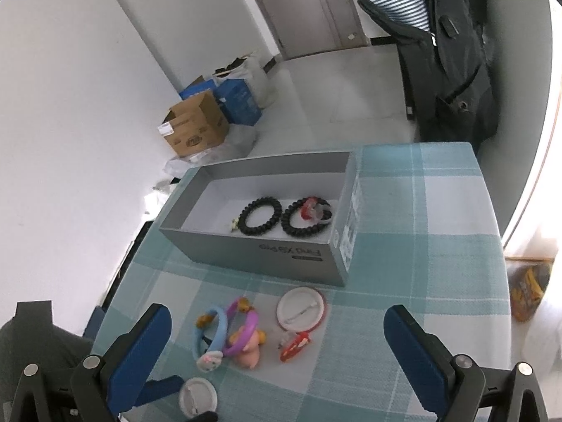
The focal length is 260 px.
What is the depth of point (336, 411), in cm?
14.2
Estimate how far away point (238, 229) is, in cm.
28.8
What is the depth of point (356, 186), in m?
0.216
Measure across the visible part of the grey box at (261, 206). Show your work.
Real span ≈ 11.5 cm
Opposite edges: (251, 271), (269, 156)
Span in pixels = √((269 − 251)² + (271 − 156)²) = 116 px
